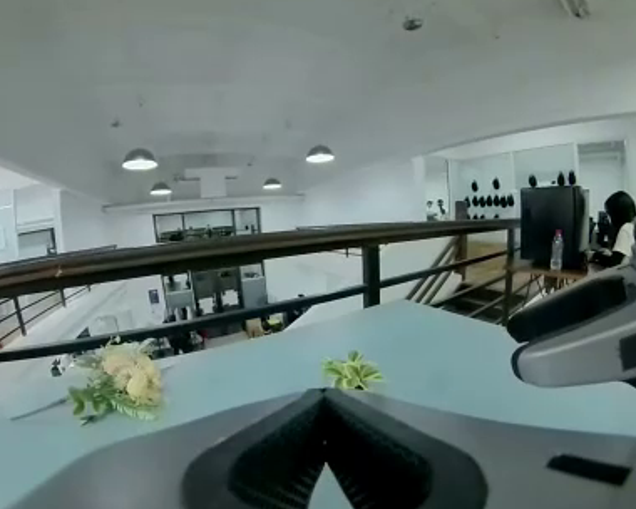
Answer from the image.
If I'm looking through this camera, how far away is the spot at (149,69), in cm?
267.2
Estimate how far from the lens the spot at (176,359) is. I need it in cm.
50.8
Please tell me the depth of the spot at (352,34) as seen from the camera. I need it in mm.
2647
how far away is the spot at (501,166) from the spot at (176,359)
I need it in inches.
221.8
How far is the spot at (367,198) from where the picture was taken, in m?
5.289
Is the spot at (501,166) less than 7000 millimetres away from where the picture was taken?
Yep.
